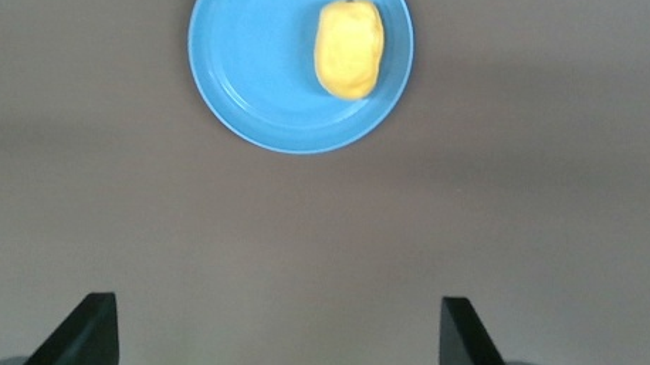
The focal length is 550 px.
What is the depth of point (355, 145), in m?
0.541
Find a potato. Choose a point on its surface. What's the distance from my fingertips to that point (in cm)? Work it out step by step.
Where the fingertips would meet: pixel (283, 308), depth ~ 16.4 cm
Potato: pixel (348, 48), depth ~ 46.2 cm
Forward = object depth - fingertip depth = 46.2 - 16.4 = 29.8 cm
Right of the fingertips ~ 3.5 cm
Down from the fingertips ~ -11.0 cm
Distance = sqrt(forward**2 + right**2 + down**2) = sqrt(29.8**2 + 3.5**2 + (-11.0)**2) = 32.0 cm
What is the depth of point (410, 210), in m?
0.565
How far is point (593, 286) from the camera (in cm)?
60.1
